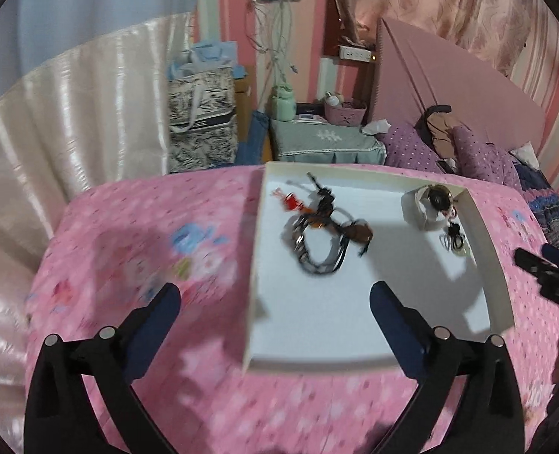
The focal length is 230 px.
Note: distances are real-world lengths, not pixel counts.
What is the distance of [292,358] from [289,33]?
1.087m

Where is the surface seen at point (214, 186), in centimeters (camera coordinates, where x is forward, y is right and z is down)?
(29.2, -8.5, -5.3)

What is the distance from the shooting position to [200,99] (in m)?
0.561

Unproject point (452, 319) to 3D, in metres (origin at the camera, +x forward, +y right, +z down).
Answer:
(0.201, 0.206, 0.112)

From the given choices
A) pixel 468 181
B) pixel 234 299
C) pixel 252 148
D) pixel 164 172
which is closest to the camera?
pixel 234 299

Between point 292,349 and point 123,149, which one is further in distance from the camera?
point 123,149

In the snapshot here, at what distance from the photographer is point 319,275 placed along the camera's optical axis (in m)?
0.235

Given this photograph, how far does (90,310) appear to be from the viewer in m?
0.181

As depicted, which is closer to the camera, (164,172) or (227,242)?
(227,242)

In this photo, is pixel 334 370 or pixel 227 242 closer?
pixel 334 370

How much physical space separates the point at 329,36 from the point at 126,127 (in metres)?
0.900

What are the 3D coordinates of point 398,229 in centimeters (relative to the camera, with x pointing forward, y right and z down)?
(27.4, 15.4, 0.4)

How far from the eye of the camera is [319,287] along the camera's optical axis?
228mm

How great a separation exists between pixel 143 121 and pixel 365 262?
20.58 inches

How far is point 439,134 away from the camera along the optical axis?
849 millimetres

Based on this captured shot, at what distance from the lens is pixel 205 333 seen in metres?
0.191

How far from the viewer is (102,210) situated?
268 millimetres

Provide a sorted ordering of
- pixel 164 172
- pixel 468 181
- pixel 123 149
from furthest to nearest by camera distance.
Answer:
pixel 164 172
pixel 123 149
pixel 468 181

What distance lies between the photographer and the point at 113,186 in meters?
0.301

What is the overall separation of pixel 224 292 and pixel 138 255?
0.366ft

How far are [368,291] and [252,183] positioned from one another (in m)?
0.196

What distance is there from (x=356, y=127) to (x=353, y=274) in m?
0.966

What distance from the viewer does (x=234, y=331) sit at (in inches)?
7.73
